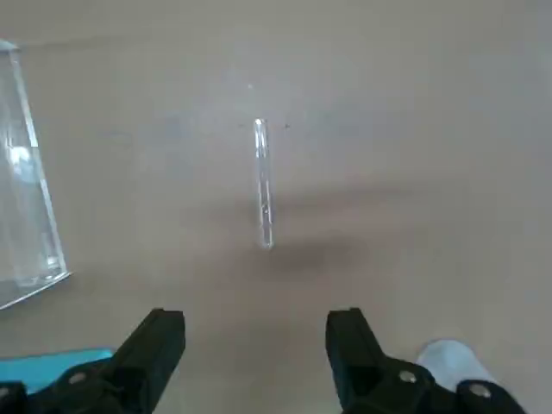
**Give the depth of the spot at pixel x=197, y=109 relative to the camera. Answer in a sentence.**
From where the picture was taken, the spot at pixel x=197, y=109 is about 17.4 in away.

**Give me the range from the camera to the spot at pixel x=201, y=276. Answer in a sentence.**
From the lens, the spot at pixel x=201, y=276 is about 19.0 in away.

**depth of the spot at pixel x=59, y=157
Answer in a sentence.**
Looking through the camera, the spot at pixel x=59, y=157 is about 17.9 in away.

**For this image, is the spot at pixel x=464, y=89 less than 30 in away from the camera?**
Yes

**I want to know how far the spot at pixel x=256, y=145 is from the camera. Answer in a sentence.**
The distance from the camera to the spot at pixel x=256, y=145 comes out to 17.7 in.

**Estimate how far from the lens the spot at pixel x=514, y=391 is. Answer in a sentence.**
The scene depth at the spot at pixel x=514, y=391 is 20.2 in.

